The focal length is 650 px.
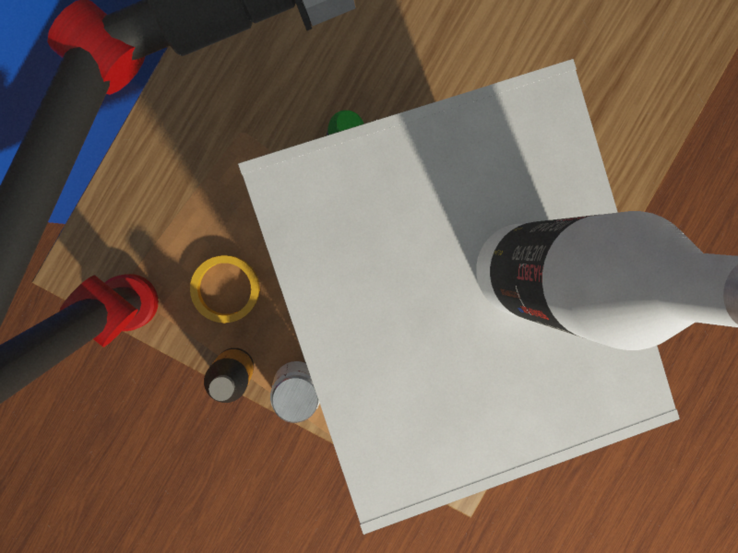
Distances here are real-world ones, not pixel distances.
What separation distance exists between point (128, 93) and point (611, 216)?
57.65 inches

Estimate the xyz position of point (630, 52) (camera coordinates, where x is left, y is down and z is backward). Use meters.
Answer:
(-0.403, -0.344, -0.999)

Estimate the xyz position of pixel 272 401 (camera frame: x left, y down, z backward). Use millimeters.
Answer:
(128, 166, -862)

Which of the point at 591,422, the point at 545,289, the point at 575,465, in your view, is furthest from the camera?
the point at 575,465

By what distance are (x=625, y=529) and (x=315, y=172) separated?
1.72m

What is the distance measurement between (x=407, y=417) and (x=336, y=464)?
1281 millimetres

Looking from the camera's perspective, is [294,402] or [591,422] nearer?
[591,422]

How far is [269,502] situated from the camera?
173.5 centimetres

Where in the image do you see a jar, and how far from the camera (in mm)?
(293,393), 864 mm

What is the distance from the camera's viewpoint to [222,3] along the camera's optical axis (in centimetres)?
60.3

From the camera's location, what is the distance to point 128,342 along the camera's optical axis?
168.0 cm

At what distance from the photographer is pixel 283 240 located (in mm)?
518

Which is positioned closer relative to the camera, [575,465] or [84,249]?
[84,249]

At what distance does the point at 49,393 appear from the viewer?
1.67 m

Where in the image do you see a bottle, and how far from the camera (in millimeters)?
(229,375), 831 millimeters

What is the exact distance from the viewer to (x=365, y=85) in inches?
37.88

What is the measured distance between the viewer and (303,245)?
0.52 meters

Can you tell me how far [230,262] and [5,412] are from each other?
1.09 m

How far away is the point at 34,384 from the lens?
1.66 m
